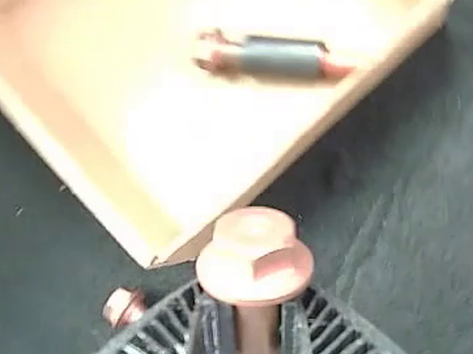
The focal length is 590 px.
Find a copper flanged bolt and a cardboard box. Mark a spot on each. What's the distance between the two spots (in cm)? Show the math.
Copper flanged bolt: at (124, 306), depth ≈ 26.0 cm
Cardboard box: at (72, 5), depth ≈ 27.6 cm
Difference across the image ≈ 14.1 cm
Depth difference = 27.6 - 26.0 = 1.6 cm
Straight-line distance = √(difference across the image² + depth difference²) = √(14.1² + 1.6²) = 14.2 cm
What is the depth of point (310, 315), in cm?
11.8
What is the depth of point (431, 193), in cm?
24.2
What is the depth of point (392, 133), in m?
0.247
